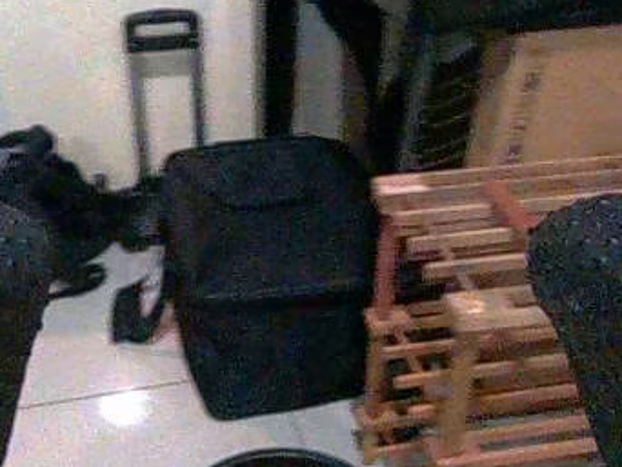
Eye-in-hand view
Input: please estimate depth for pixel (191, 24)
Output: 121.0 centimetres.
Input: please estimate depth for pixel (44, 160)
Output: 110.4 centimetres.
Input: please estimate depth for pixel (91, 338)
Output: 113.8 centimetres.
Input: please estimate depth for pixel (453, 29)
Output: 70.9 centimetres.
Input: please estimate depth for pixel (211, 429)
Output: 101.1 centimetres.
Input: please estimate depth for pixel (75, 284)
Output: 121.7 centimetres.
